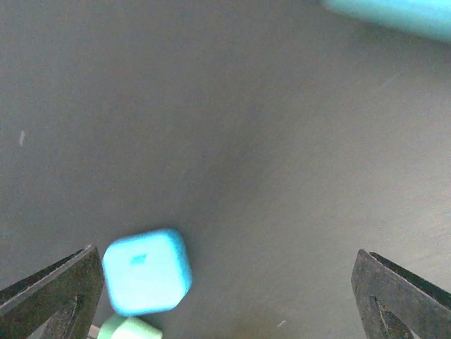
Which way should I jog the tool to line it up with the small blue cube seen at (146, 272), left or right? Reply in plain English. Pretty sure it's left.
How much further along its pointing direction must the tool tip go to reach the level of the small blue cube seen at (146, 272)? Reply in plain English. Estimated 85 mm.
Tell me whether the small blue cube seen at (146, 272) is above or below the gripper axis in the wrist view, and how far. Reply in plain English. I'd say 90 mm down.
